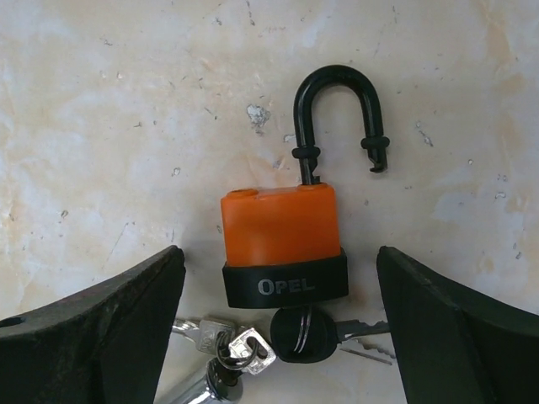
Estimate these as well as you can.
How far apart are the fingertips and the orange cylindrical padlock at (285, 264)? 2.1cm.
